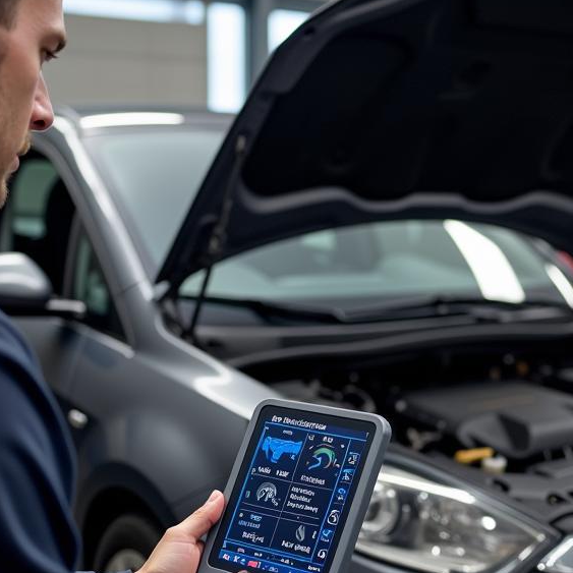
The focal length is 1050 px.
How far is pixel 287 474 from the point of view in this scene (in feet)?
3.77

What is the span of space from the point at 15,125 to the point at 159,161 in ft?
5.72

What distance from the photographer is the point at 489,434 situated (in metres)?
2.08

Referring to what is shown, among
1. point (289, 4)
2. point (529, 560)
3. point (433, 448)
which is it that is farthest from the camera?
point (289, 4)

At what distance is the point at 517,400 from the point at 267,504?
47.8 inches

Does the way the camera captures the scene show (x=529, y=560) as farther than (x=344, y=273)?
No

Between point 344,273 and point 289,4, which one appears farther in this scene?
point 289,4

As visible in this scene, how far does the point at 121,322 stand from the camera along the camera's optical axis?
2.24m

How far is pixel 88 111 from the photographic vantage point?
276cm

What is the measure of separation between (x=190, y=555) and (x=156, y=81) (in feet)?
32.3

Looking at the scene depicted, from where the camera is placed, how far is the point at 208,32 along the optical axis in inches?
429

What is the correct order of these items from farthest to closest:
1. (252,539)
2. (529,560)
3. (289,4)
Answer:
(289,4)
(529,560)
(252,539)

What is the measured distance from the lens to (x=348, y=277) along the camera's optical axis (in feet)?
8.73

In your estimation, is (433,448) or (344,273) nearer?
(433,448)

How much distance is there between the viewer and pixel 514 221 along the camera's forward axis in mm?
2829

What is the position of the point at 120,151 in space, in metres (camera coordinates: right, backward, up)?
(-0.40, -2.58, 0.32)

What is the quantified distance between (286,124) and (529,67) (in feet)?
2.12

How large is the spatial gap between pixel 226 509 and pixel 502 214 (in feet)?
5.97

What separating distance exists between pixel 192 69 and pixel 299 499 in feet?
33.0

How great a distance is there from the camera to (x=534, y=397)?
2261 millimetres

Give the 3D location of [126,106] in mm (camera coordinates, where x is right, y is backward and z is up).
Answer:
(-426, -2872, 479)

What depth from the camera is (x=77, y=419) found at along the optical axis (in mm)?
2239

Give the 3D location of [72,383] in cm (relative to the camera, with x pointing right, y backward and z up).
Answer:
(-47, -231, -21)
